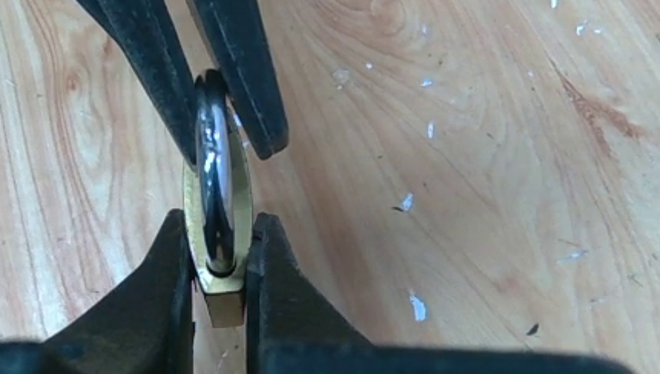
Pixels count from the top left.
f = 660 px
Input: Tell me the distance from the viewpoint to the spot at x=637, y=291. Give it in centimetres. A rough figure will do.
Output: 16
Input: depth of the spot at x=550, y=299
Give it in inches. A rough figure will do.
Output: 6
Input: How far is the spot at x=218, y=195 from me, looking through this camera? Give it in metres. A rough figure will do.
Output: 0.10
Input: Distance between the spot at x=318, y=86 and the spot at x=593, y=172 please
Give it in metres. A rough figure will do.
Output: 0.07
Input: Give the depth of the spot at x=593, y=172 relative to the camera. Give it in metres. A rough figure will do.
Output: 0.17
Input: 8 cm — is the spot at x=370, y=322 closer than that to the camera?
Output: No
